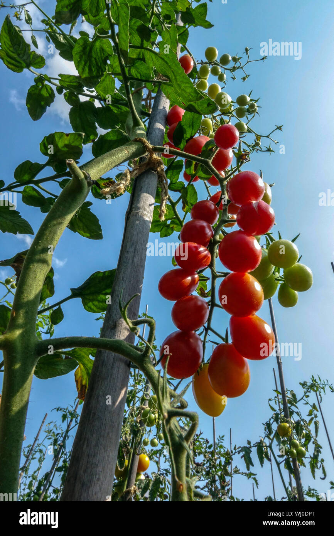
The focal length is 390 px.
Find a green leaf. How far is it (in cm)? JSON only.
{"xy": [179, 82], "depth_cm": 25.8}
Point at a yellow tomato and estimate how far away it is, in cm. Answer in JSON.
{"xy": [207, 394], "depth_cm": 24.2}
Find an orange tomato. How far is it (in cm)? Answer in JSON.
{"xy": [228, 371], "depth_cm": 22.3}
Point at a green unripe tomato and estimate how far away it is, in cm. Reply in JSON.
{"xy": [262, 267], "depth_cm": 29.0}
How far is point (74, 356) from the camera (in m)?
0.250
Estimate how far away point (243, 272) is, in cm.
24.2
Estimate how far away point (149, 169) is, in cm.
30.6
